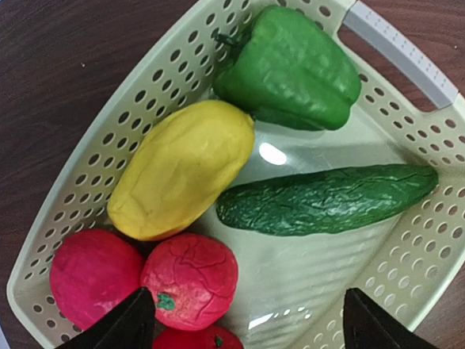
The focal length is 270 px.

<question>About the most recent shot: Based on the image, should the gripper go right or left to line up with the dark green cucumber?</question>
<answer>right</answer>
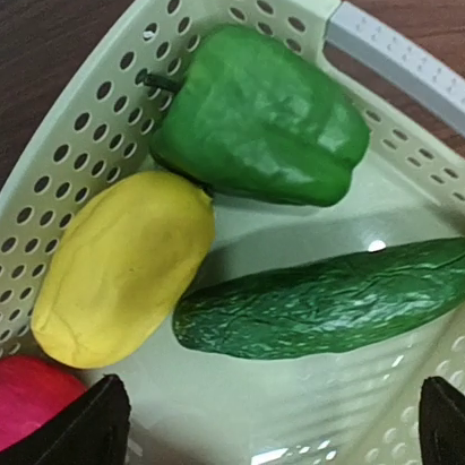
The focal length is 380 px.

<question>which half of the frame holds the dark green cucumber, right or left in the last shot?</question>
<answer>right</answer>
